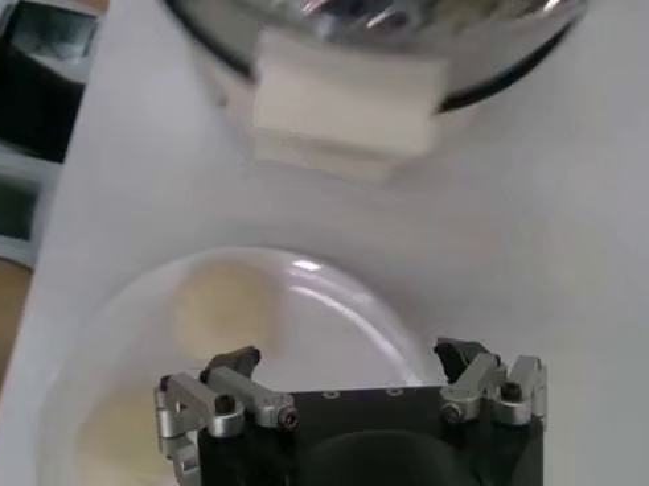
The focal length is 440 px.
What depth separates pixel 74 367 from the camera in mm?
338

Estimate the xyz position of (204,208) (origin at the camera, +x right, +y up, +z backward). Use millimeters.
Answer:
(-105, 30, -380)

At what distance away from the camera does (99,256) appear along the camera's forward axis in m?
0.36

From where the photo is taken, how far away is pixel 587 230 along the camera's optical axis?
1.364 ft

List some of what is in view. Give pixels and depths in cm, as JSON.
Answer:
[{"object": "plate", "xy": [335, 311], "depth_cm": 36.7}]

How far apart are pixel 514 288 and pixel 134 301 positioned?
1.087 ft

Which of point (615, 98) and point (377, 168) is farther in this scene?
point (615, 98)

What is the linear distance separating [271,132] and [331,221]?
19.3cm

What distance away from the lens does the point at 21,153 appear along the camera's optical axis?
33.07 inches

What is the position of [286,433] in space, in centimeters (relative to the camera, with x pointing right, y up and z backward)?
(-1.3, -6.2, -14.0)

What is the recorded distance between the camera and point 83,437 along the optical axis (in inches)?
13.23

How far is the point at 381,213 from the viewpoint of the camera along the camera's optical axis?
15.64 inches

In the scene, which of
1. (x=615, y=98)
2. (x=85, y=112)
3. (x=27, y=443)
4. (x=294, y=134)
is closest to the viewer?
(x=294, y=134)

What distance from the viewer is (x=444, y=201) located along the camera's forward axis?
40.5 cm

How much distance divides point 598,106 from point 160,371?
47.8 cm

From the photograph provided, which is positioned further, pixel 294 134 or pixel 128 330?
pixel 128 330

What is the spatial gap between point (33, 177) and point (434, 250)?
813mm

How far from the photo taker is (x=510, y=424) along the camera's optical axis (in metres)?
0.14
